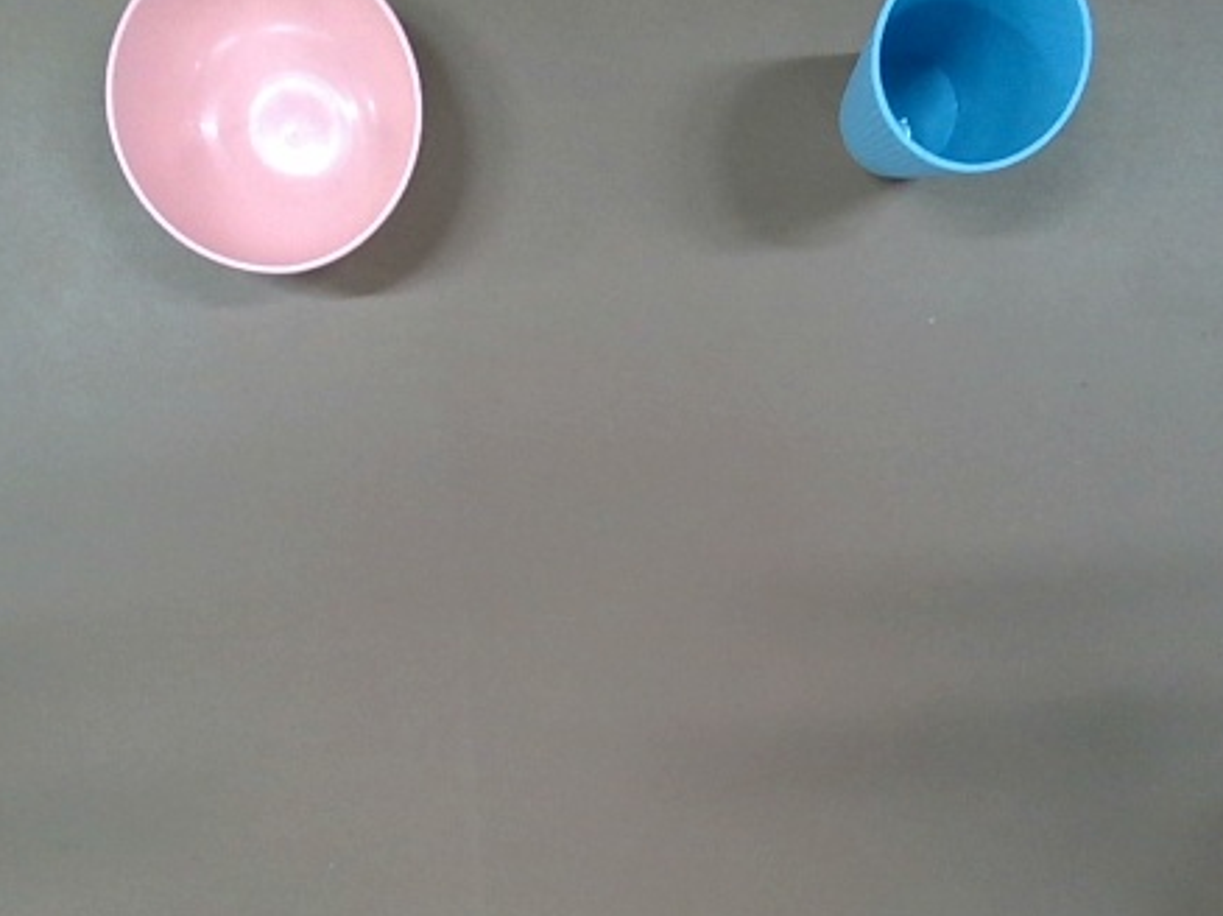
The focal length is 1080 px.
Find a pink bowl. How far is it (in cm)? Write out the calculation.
Location: (263, 90)
Endpoints: (107, 108), (420, 108)
Size in the image = 420 − 107 = 313 px
True size ≈ 13.6 cm
Depth = focal length × true size ÷ size in the image = 1080 × 13.6 ÷ 313 = 46.9 cm
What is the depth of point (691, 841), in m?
0.597
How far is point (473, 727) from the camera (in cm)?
58.3
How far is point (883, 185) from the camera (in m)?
0.519
